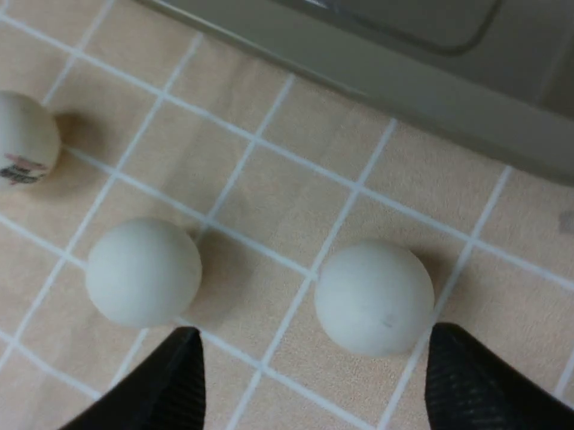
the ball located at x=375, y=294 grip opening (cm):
3.8
